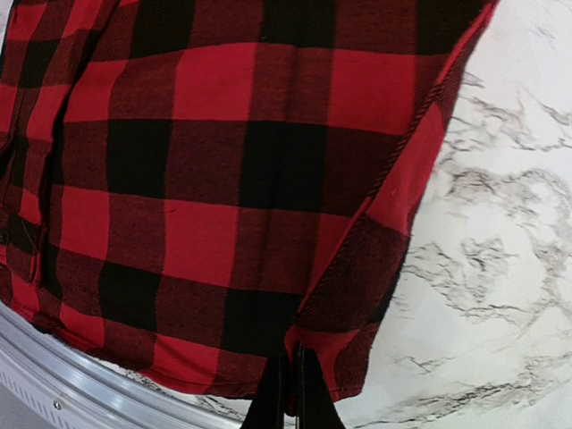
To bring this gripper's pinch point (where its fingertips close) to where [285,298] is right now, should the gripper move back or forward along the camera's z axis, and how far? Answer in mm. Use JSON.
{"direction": "forward", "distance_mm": 49}

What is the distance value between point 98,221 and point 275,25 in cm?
14.3

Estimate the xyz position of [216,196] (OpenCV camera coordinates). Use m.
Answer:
(-0.030, -0.008, 0.146)

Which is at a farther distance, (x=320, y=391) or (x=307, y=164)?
(x=307, y=164)

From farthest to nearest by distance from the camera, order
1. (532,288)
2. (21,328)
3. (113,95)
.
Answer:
1. (21,328)
2. (113,95)
3. (532,288)

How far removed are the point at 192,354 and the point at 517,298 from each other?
0.179 meters

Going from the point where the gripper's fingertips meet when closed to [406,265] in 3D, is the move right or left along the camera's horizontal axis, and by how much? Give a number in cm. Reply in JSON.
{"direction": "right", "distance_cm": 5.9}

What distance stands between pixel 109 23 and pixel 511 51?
0.779 ft

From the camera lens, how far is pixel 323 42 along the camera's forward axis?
131 millimetres

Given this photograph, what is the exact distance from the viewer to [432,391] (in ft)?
0.448

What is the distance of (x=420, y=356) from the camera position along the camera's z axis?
13.7 cm

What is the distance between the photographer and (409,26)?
12.3 centimetres

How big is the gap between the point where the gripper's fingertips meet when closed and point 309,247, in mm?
60

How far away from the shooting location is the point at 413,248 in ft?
0.442

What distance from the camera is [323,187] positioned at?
138 millimetres

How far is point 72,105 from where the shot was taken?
0.153 m

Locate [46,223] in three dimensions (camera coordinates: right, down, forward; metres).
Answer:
(-0.154, 0.008, 0.164)

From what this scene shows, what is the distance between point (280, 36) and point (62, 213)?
0.165m

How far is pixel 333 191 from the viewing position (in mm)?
137

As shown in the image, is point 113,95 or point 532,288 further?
point 113,95

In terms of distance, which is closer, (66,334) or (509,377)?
(509,377)

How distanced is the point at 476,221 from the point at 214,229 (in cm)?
12.9

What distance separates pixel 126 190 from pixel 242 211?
0.220 ft

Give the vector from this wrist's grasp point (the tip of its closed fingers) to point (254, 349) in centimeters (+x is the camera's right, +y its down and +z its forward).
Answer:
(-1.4, 1.8, 5.3)

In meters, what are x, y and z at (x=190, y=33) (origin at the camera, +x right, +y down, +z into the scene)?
(-0.047, -0.096, 0.142)

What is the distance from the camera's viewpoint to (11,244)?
0.536 ft

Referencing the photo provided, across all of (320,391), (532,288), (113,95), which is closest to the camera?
(320,391)
